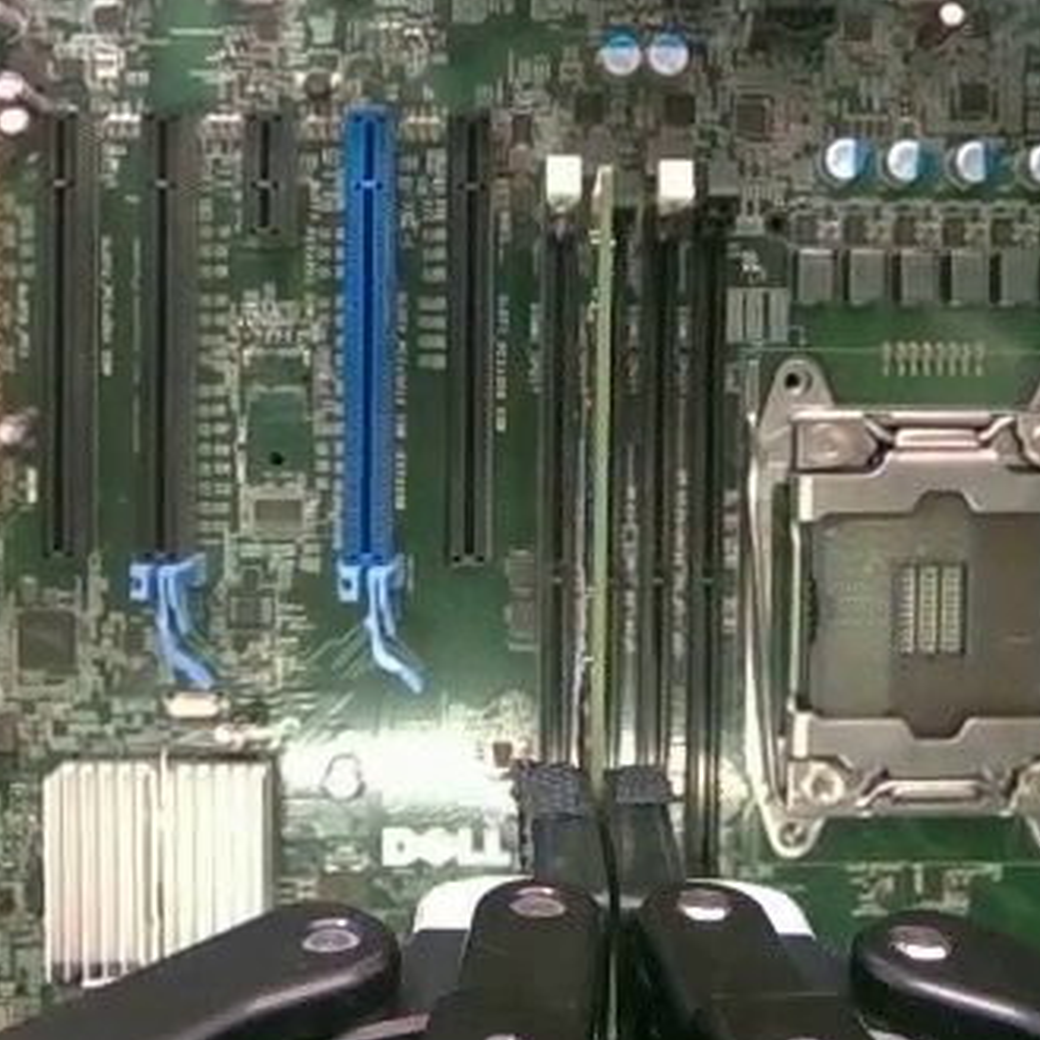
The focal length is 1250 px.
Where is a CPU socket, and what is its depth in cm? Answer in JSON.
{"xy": [937, 671], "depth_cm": 25.6}
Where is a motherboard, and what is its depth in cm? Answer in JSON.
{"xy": [425, 358], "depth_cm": 25.6}
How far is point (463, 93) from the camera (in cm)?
25.6
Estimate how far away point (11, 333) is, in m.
0.254
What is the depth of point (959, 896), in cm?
25.9
